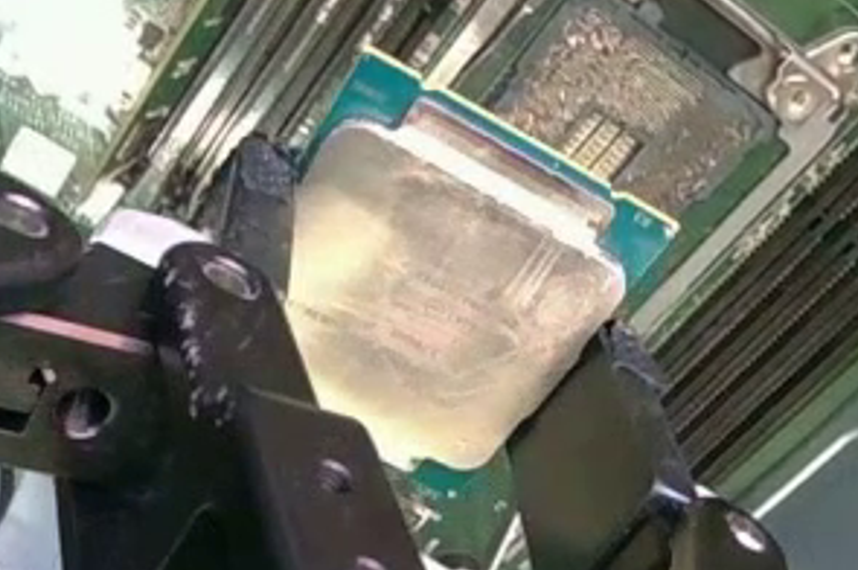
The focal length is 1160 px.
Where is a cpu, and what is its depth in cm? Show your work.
Pixel: (449, 295)
Edge pixels: (294, 204), (572, 363)
Span in pixels = √((572 - 294)² + (363 - 204)²) = 320 px
Actual span ≈ 4.1 cm
Distance = focal length × actual span / span in pixels = 1160 × 4.1 / 320 = 14.9 cm
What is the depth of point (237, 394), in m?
0.093
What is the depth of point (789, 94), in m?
0.228
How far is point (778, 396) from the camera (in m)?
0.272
